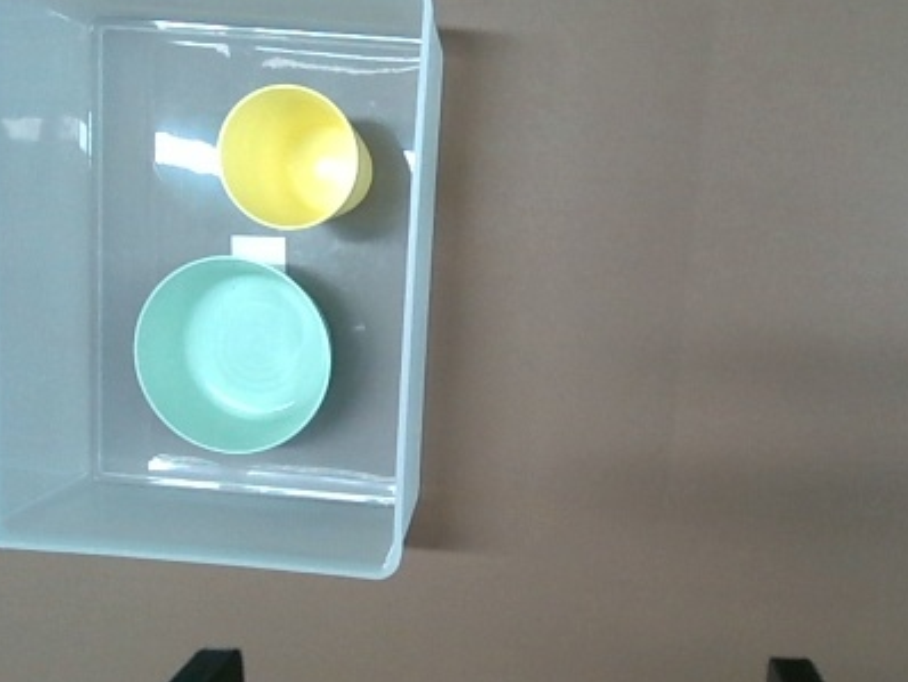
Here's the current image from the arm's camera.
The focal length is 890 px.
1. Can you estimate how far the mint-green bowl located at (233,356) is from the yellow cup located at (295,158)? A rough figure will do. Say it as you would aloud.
five inches
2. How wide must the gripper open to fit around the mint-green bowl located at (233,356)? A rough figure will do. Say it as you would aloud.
five inches
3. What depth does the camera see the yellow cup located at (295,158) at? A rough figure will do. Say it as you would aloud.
twenty-two inches
